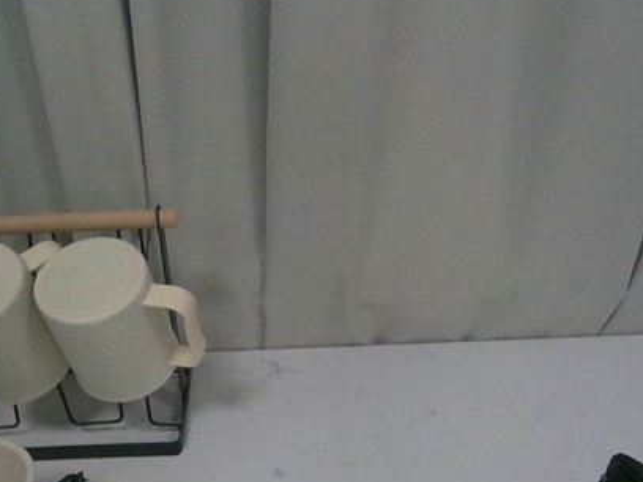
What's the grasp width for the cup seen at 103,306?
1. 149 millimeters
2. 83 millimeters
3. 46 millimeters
2
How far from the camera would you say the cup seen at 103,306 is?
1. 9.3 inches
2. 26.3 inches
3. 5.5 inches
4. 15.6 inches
4
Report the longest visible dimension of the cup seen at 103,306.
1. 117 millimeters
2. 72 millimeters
1
